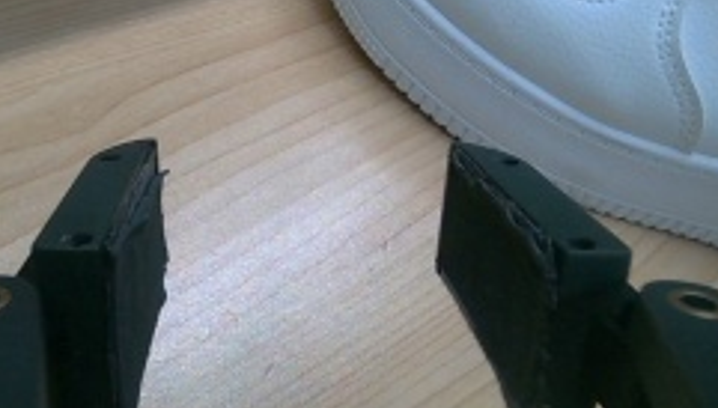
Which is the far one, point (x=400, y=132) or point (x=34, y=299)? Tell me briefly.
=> Farther: point (x=400, y=132)
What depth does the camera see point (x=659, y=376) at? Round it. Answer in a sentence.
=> Point (x=659, y=376) sits about 3 inches away.
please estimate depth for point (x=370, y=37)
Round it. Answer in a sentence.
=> It's 8 inches away.
